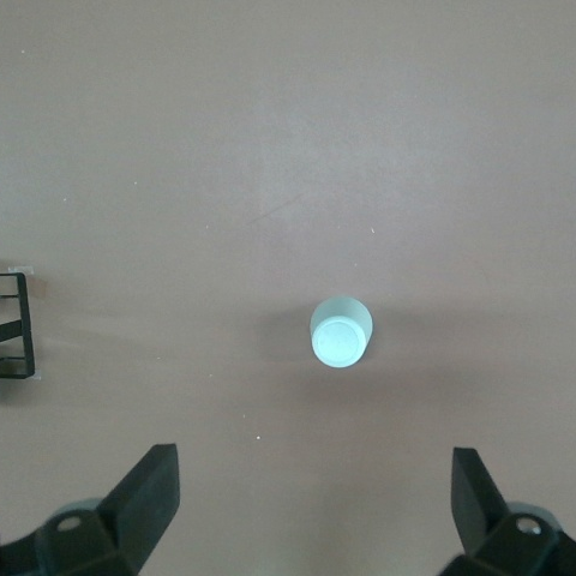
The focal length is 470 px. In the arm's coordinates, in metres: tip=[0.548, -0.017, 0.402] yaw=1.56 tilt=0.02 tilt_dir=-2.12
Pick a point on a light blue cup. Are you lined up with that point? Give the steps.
Light blue cup: at (341, 321)
Spot straight below the gripper: (343, 312)
Gap right in the image ≈ -0.002 m
Gap up in the image ≈ -0.006 m
Image right, in the arm's axes = (cos(yaw), sin(yaw)) = (cos(1.56), sin(1.56)) = (0.011, 1.000)
Image up, in the arm's axes = (-sin(yaw), cos(yaw)) = (-1.000, 0.011)
Move = gap right × image right + gap up × image up = -0.002 × (0.011, 1.000) + (-0.006) × (-1.000, 0.011) = (0.006, -0.002) m
New position = tip + move = (0.548, -0.017) + (0.006, -0.002) = (0.554, -0.019) m
Distance to move = √(0.006² + (-0.002)²) = 0.006 m
Lined up (within 0.02 m)? 0.006 < 0.02, so yes
